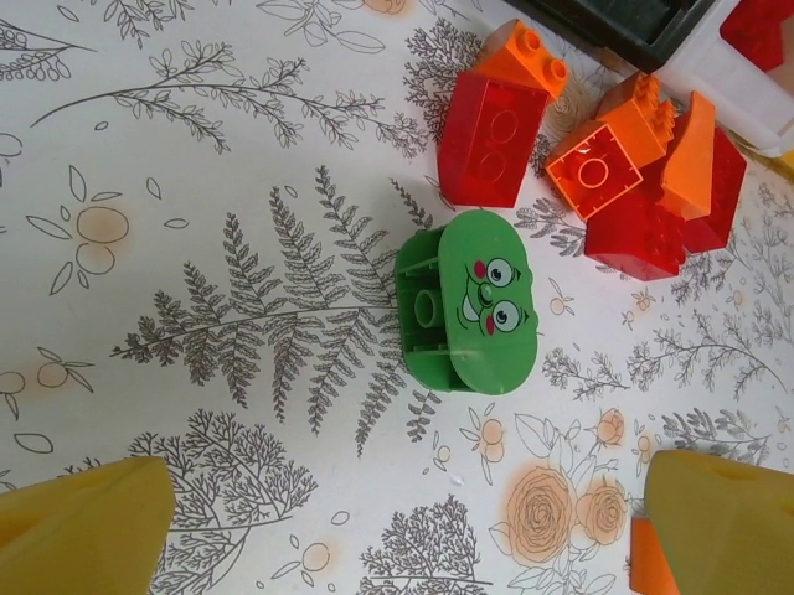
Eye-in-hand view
1. After turning the picture upside down, would the green face brick at column 462, row 273 end up nearer the top edge than the red lego at column 494, row 117?
Yes
2. Which of the orange brick at column 514, row 56 or the green face brick at column 462, row 273 leaves more empty space between itself and the bottom of the image?
The orange brick
